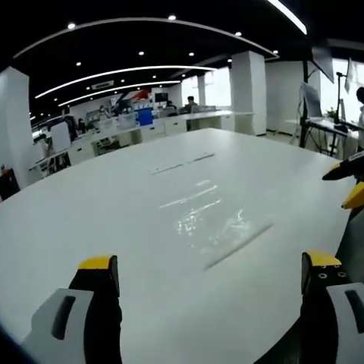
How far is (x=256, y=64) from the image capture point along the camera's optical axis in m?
3.471

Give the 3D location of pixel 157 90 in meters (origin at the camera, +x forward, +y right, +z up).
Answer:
(6.457, -1.229, 4.169)

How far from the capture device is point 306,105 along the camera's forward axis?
67.1cm

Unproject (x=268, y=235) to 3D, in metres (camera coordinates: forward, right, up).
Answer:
(0.258, 0.160, -0.103)

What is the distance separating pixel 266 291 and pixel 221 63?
6.668 m

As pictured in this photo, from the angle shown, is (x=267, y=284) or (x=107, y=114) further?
(x=107, y=114)

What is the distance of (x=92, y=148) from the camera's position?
6.824ft

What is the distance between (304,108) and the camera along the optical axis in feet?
2.223

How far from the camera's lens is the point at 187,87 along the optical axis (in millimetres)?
6517

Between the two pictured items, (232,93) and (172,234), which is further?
(232,93)

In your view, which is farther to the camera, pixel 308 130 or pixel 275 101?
pixel 275 101

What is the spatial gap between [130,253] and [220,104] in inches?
247.35

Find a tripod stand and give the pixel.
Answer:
(339, 95)

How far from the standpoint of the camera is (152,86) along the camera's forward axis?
628.2 cm

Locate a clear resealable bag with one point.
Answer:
(210,220)

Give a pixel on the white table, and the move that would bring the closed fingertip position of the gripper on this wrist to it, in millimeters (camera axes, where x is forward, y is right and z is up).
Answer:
[96, 198], offset (360, -304, -2)

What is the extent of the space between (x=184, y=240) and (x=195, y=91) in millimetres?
7293

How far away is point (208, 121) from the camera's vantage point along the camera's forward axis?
342.1cm

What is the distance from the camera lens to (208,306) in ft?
0.550

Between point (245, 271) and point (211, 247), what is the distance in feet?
0.248
